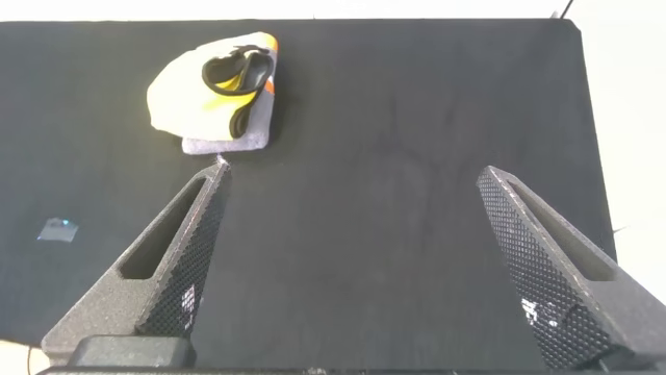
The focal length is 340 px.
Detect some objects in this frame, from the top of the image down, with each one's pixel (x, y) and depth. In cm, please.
- folded yellow white cloth: [218, 96], 44.7 cm
- small clear plastic piece: [54, 228], 52.0 cm

